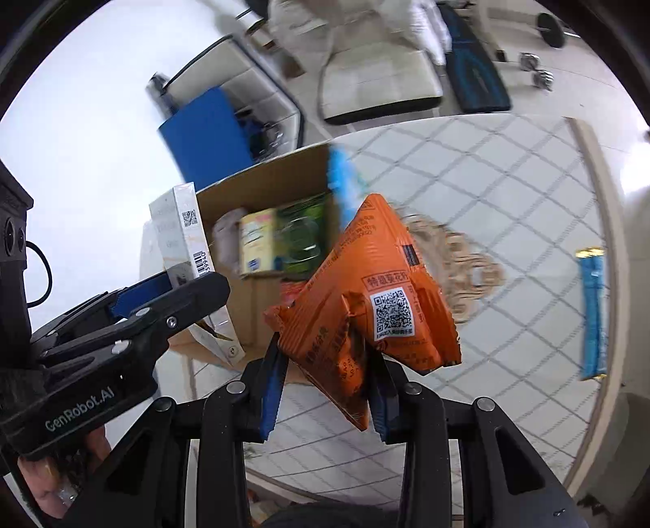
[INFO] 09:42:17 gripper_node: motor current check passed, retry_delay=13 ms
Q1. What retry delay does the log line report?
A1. 13 ms

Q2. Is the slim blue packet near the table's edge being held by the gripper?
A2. No, it is lying on the table.

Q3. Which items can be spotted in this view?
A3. An orange packet, a gripper, an open cardboard box with packs in it, a white box, a slim blue packet, a round table, a chair and dumbbells.

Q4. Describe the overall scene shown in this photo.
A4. A black gripper holds an orange packet with a printed square code above a round table with a pale diamond-patterned top. An open cardboard box with small packs inside sits on the table, and a slim blue packet lies near the table's edge. A light-coloured chair and some dumbbells are visible on the floor beyond.

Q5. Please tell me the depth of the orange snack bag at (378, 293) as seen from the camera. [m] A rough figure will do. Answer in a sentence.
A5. The orange snack bag at (378, 293) sits 0.09 meters from the camera.

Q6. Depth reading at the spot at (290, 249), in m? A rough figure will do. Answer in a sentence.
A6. Looking through the camera, the spot at (290, 249) is about 0.32 meters away.

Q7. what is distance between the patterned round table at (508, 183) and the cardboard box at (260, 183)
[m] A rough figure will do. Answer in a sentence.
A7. Between the patterned round table at (508, 183) and the cardboard box at (260, 183), the distance is 0.34 meters.

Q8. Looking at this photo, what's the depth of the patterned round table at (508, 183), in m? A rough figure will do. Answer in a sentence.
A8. The camera sees the patterned round table at (508, 183) at a depth of 0.25 meters.

